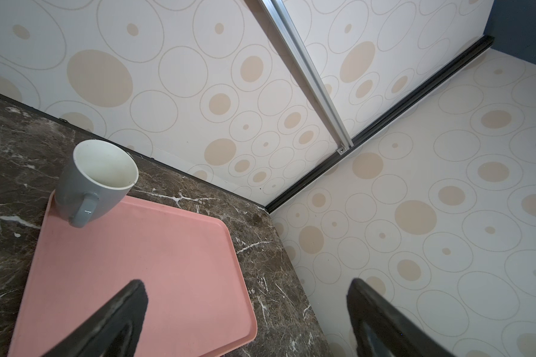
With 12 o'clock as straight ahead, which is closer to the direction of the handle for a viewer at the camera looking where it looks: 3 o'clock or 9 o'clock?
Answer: 9 o'clock
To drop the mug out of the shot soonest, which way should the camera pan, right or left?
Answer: Right
